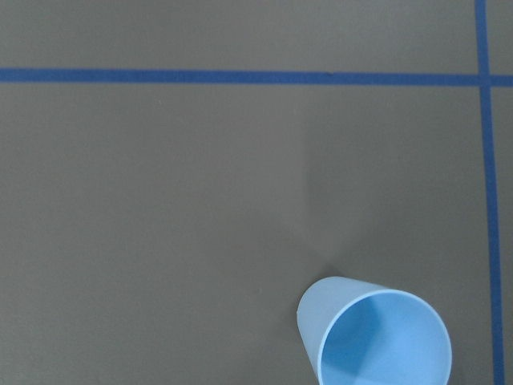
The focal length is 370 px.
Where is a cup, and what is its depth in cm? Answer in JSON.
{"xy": [367, 333], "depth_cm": 27.5}
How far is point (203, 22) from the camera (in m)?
0.274
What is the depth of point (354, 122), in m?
0.290
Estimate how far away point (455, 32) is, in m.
0.304
